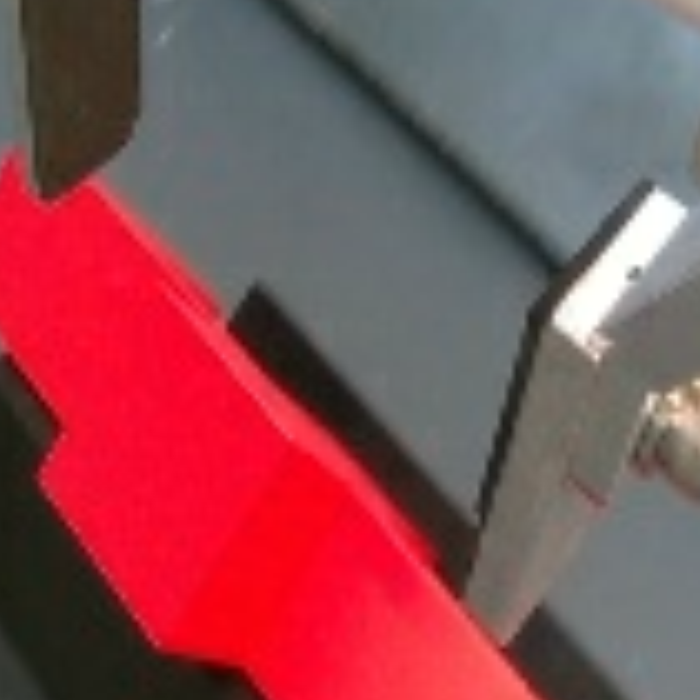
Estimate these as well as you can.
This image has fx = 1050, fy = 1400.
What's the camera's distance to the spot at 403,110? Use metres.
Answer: 0.417 metres
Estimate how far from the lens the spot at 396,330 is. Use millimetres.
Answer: 342 millimetres
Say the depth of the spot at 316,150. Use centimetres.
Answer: 39.2 centimetres
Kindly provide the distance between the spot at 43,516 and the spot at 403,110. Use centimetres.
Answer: 25.0 centimetres
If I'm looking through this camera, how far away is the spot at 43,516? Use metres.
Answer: 0.197 metres
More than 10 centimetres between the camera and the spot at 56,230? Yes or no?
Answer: yes
